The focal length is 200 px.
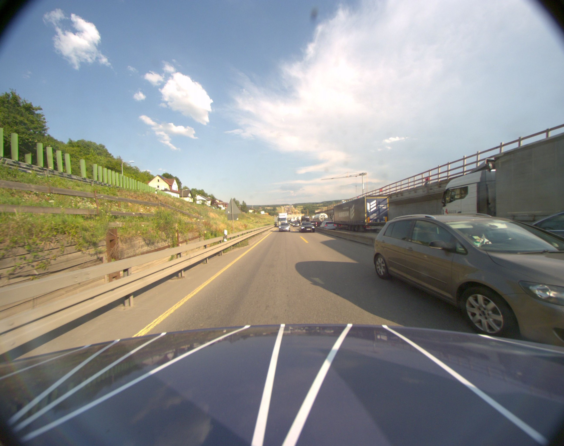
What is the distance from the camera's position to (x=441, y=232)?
4315 mm

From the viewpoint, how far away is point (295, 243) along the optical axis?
48.3ft

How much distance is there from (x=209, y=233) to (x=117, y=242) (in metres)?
8.61

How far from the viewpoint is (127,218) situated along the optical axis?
6776 mm

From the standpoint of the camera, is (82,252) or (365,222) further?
(365,222)

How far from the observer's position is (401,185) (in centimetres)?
2541

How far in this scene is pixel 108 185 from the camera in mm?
16171

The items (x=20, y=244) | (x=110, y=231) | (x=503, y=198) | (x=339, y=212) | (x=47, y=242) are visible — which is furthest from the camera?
(x=339, y=212)

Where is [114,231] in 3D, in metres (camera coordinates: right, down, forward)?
(-5.06, 0.18, 5.94)

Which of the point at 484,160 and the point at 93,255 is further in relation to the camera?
the point at 484,160

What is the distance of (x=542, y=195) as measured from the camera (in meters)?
6.67

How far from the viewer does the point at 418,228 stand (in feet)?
14.2

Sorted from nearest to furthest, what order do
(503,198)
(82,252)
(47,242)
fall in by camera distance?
1. (47,242)
2. (82,252)
3. (503,198)

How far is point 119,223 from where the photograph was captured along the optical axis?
7165mm

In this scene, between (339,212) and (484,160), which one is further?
(339,212)

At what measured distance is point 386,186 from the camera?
2912 cm

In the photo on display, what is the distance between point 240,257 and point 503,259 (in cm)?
860

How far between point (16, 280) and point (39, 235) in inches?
36.0

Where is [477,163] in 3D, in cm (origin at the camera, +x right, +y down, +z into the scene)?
(1512, -484, 1544)

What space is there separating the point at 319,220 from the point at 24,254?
5149 cm

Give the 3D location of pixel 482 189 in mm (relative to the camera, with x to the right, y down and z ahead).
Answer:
(8806, -1574, 8758)

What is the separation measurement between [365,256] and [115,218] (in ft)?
25.4

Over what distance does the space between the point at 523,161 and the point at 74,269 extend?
1408cm
